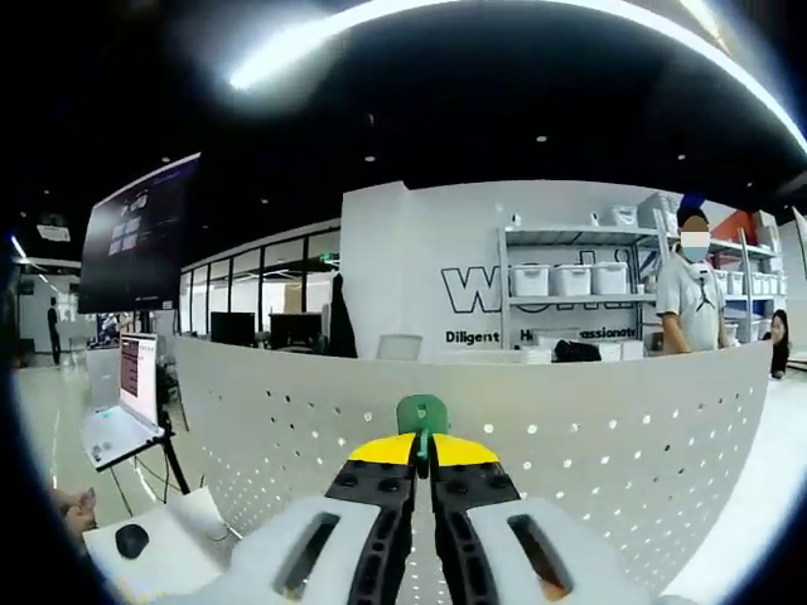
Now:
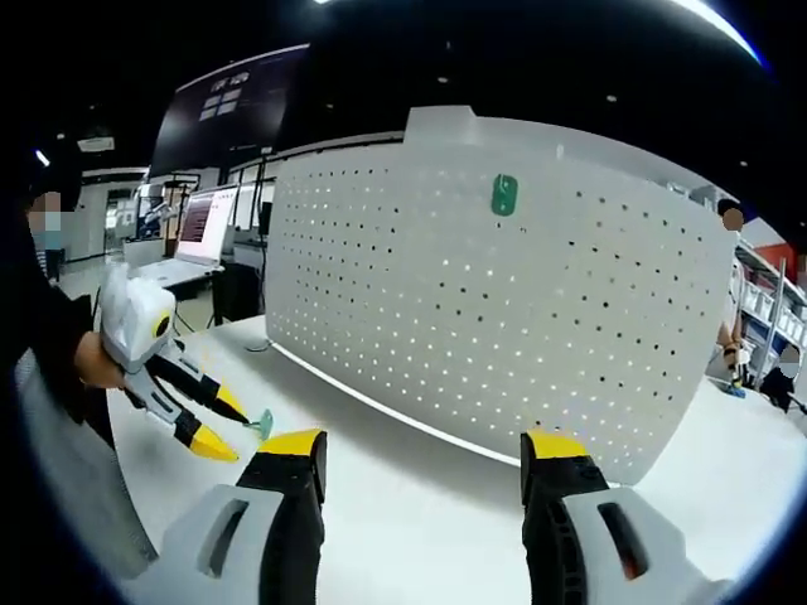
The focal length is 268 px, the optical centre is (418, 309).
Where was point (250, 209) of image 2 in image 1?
[204, 314]
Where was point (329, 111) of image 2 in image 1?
[264, 206]
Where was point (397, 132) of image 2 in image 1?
[334, 221]
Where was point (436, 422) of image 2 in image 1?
out of view
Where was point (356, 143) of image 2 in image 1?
[296, 236]
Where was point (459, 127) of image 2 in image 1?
[394, 207]
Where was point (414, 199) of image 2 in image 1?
[316, 446]
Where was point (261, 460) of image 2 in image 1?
on the gripper
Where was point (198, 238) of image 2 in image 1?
[134, 391]
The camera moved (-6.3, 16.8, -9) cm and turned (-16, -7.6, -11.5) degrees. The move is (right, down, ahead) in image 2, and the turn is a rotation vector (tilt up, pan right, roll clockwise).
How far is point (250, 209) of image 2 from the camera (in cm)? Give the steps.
In image 1: (204, 314)
Lens distortion: too large to triangulate
Depth by eye ≈ 416.9 cm
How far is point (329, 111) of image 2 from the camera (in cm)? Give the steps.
In image 1: (264, 206)
Lens distortion: too large to triangulate
Depth by eye ≈ 274.4 cm
